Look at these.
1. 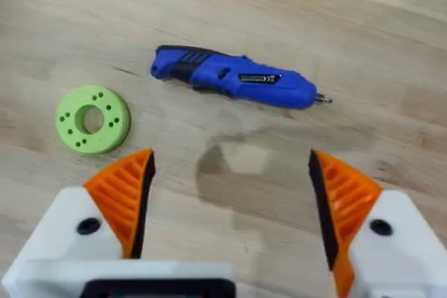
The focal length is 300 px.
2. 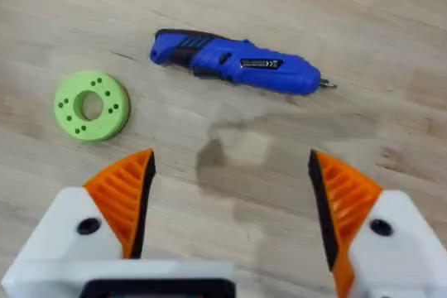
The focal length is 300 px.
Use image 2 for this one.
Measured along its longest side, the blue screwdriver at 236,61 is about 202 mm.
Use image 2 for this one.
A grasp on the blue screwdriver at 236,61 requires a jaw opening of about 52 mm.
